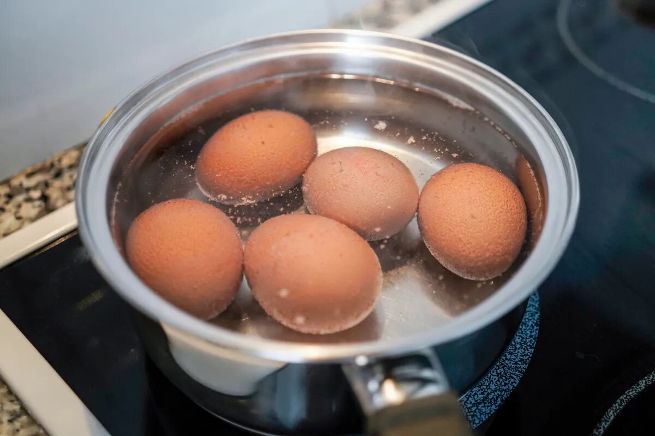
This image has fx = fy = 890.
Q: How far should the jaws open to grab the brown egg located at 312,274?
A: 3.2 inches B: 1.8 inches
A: B
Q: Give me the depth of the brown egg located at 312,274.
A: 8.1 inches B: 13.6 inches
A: B
